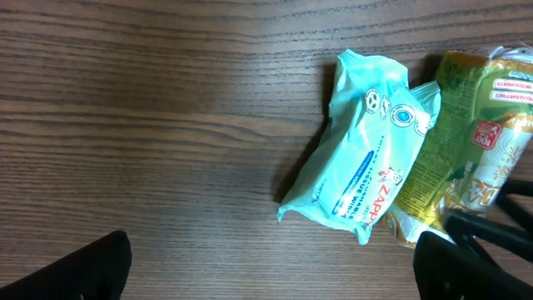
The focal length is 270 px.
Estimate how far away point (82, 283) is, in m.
0.07
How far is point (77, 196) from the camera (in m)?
0.19
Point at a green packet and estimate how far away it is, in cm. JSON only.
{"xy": [478, 137], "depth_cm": 15.4}
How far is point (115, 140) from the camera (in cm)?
18.3
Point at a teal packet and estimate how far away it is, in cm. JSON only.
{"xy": [384, 115], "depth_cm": 16.0}
